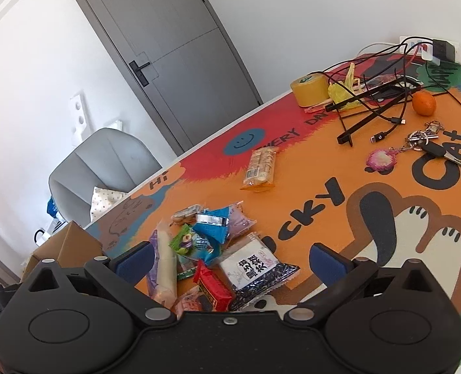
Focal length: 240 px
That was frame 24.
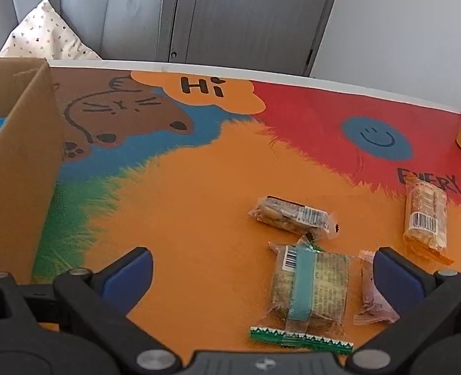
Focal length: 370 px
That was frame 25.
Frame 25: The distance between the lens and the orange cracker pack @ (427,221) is 0.280 meters.
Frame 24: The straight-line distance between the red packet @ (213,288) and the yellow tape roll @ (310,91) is 0.415 meters.
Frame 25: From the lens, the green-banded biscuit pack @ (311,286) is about 0.221 meters away.
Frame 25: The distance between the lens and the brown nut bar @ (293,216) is 0.268 meters.
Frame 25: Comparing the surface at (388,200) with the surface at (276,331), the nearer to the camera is the surface at (276,331).
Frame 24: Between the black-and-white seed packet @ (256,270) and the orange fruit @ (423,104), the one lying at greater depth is the orange fruit.
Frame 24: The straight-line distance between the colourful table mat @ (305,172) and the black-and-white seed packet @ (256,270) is 0.174 meters.
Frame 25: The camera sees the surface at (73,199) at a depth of 0.266 meters.
